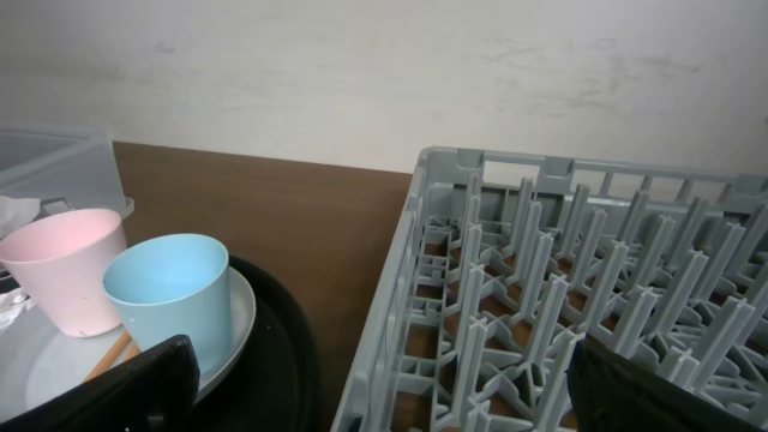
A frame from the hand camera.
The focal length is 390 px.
Q: If x were measured leftward from the right edge, which of the plate at (49, 359) and the image centre would have the higher x, the object or the centre?
A: the object
Q: If the blue cup at (166, 277) were knocked straight sideways toward the closer of the photo's left and right edges, which edge would it head for, left or right?
A: left
Q: If the camera swivels sideways, in which direction, right or left, is the pink cup at (76, 253) lost before it is ever centred?
A: right
